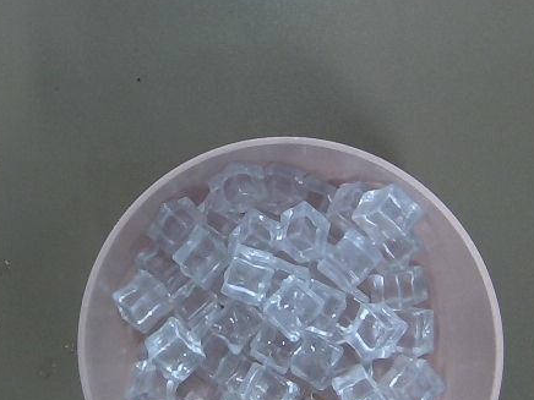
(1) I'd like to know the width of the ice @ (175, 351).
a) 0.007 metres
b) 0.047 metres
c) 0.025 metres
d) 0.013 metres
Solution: c)
